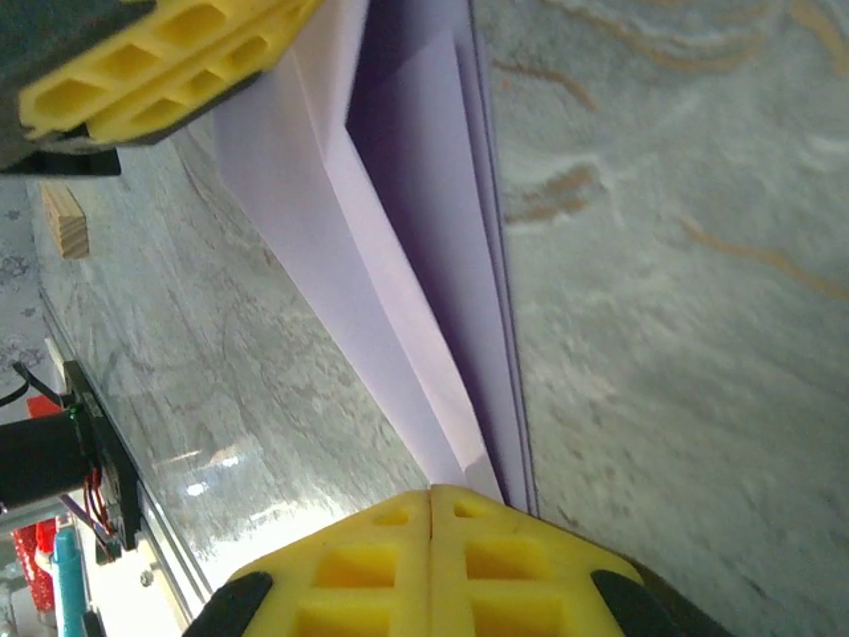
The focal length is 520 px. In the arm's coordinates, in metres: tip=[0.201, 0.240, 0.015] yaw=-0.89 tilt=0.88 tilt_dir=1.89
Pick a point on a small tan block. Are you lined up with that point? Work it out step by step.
Small tan block: at (65, 219)
Where the gripper would land if lowered straight down: (449, 506)
Offset right in the picture ≈ -0.324 m
Offset up in the picture ≈ 0.063 m
Picture right, in the arm's axes = (cos(yaw), sin(yaw)) = (cos(-0.89), sin(-0.89)) = (0.629, -0.777)
Picture up, in the arm's axes = (-sin(yaw), cos(yaw)) = (0.777, 0.629)
Move = offset right * picture right + offset up * picture up = -0.324 * (0.629, -0.777) + 0.063 * (0.777, 0.629) = (-0.155, 0.291) m
Goal = tip + move = (0.201, 0.240) + (-0.155, 0.291) = (0.046, 0.531) m
Distance to move = sqrt((-0.155)^2 + 0.291^2) = 0.330 m
Lined up (within 0.02 m)? 0.330 >= 0.02, so no
